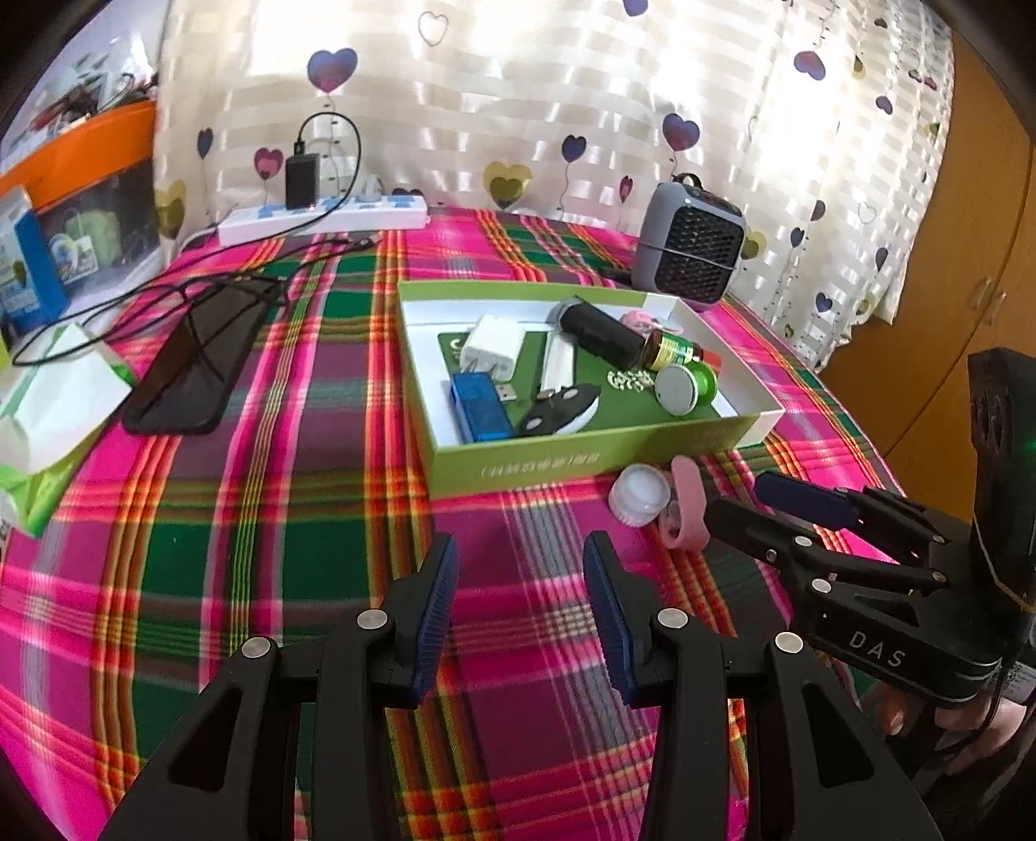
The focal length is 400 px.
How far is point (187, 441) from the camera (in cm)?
16.1
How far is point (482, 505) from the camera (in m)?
0.18
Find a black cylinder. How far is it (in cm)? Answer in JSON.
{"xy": [599, 334], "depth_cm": 26.6}
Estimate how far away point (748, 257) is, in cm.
63.7
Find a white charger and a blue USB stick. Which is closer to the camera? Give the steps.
White charger: pixel (493, 343), depth ~ 22.9 cm
Blue USB stick: pixel (476, 405), depth ~ 19.7 cm
Compare the depths: 19.7 < 22.9
Closer to the camera: blue USB stick
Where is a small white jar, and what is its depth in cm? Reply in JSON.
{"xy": [638, 495], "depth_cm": 17.8}
